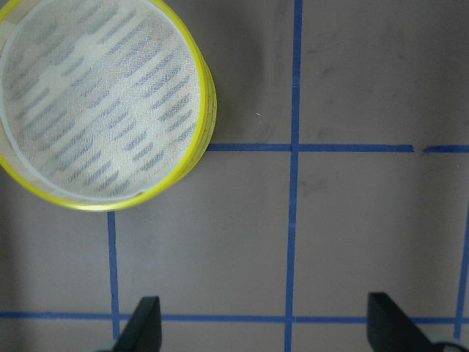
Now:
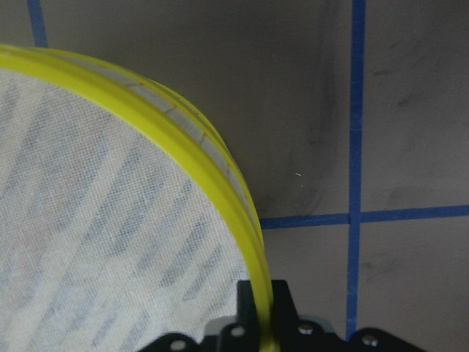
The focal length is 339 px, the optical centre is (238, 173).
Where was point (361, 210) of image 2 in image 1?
[299, 142]
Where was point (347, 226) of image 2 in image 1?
[290, 153]
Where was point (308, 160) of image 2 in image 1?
[265, 105]
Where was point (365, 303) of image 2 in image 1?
[301, 212]
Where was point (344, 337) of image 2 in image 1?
[287, 237]
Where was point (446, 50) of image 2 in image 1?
[352, 40]
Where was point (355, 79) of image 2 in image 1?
[296, 54]
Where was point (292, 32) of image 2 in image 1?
[257, 22]
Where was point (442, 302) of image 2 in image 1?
[355, 215]
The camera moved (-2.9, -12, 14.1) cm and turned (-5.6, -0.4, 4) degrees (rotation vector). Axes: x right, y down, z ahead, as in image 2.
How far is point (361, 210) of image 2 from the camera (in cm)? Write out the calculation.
In image 1: (299, 142)
Lens distortion: small
Without the rotation = (299, 142) rotated by (5.6, 0.4, -4) degrees = (299, 104)
Shift in y = 104 - 210 = -106 px
Pixels from centre = 104 - 173 = -69 px
Depth = (focal length × move down - pixels from centre × move ahead) / shift = (339 × (-12) - (-69) × 14.1) / (-106) = (-4068 - (-972.9)) / (-106) = -3095.1 / (-106) = 29.2 cm
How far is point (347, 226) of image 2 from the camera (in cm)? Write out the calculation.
In image 1: (290, 153)
Lens distortion: small
Without the rotation = (290, 153) rotated by (5.6, 0.4, -4) degrees = (290, 116)
Shift in y = 116 - 226 = -110 px
Pixels from centre = 116 - 173 = -57 px
Depth = (focal length × move down - pixels from centre × move ahead) / shift = (339 × (-12) - (-57) × 14.1) / (-110) = (-4068 - (-803.7)) / (-110) = -3264.3 / (-110) = 29.7 cm
